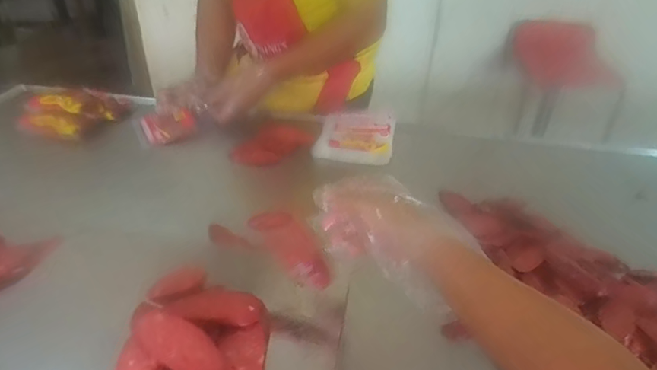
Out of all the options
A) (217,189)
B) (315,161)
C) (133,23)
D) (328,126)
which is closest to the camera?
(217,189)

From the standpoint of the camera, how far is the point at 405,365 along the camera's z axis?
0.50 metres

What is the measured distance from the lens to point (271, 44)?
1.06m

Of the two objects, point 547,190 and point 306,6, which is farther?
point 547,190

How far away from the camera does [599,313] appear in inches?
23.32

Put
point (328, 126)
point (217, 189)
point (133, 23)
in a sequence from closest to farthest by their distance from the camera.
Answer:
point (217, 189) < point (328, 126) < point (133, 23)

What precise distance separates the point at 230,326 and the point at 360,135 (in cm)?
68.0

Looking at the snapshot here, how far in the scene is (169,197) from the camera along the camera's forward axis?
80.5 cm

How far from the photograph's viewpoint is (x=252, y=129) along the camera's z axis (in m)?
0.98

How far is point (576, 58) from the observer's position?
2.687 ft

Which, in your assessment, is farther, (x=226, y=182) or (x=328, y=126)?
(x=328, y=126)

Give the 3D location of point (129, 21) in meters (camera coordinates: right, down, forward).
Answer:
(-1.057, -0.867, 2.324)

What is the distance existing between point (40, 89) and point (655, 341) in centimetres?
145.2

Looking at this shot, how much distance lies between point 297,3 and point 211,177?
437 millimetres

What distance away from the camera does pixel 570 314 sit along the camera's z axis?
33.9 centimetres

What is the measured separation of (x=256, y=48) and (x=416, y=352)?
2.785 ft

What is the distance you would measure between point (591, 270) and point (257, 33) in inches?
33.65

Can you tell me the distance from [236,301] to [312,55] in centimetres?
77.5

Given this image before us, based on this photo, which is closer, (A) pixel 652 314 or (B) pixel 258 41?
(A) pixel 652 314

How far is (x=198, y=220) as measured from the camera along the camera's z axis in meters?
0.75

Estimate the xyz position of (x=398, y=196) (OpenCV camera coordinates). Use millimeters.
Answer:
(65, 11, 405)

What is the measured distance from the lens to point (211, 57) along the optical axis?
1.19 metres

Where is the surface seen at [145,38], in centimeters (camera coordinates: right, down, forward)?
(-99.0, -79.2, 236.7)
